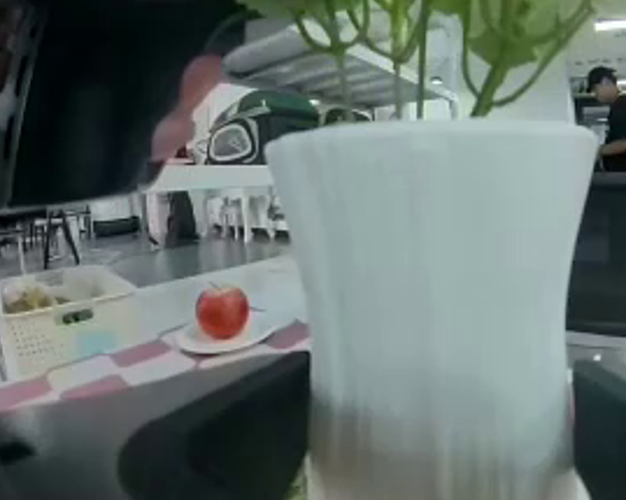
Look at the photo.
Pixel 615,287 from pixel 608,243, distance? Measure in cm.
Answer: 16.4 centimetres.
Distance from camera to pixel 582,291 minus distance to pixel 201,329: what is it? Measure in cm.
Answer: 38.8 centimetres.
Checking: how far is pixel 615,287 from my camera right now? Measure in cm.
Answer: 87.5 centimetres.
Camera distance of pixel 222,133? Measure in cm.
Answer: 108.7 centimetres.
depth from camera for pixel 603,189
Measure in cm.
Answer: 78.9 centimetres.
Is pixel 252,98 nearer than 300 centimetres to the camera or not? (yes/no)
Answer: Yes.
